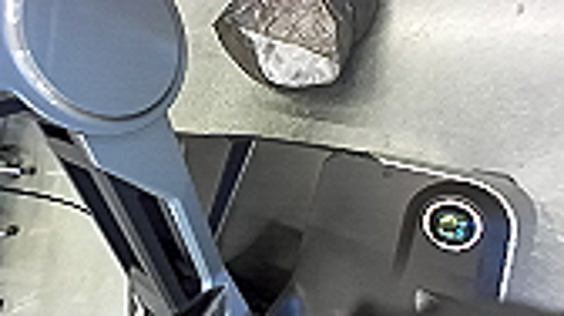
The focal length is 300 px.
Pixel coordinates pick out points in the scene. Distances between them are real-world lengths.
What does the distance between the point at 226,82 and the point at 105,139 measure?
781mm

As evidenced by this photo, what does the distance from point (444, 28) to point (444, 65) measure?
0.079 meters

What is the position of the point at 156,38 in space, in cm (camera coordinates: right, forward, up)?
(-9.8, 23.7, 9.3)

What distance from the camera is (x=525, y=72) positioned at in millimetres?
534

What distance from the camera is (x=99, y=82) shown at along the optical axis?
8.16 inches

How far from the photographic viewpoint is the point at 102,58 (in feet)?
0.681

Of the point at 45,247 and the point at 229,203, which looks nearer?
the point at 229,203

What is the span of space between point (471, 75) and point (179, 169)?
575mm

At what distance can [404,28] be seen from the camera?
66.5 cm

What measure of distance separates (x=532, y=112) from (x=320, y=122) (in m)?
0.408

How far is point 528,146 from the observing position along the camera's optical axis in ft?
1.698

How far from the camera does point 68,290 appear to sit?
58.87 inches

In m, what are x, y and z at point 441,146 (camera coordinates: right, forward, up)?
(0.315, 0.595, 0.023)

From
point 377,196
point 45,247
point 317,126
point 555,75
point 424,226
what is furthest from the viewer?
point 45,247

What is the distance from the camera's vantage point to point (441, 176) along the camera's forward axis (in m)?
0.349

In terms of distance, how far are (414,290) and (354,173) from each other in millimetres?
154

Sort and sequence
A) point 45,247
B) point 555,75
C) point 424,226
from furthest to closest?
point 45,247 → point 555,75 → point 424,226

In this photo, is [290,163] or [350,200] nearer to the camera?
[350,200]

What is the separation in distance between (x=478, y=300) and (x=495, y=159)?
0.335 metres

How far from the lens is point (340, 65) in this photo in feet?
1.961

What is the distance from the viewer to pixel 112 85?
0.216 metres

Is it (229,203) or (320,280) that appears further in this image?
(229,203)

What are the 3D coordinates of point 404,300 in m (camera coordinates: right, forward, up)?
(0.137, 0.336, -0.159)
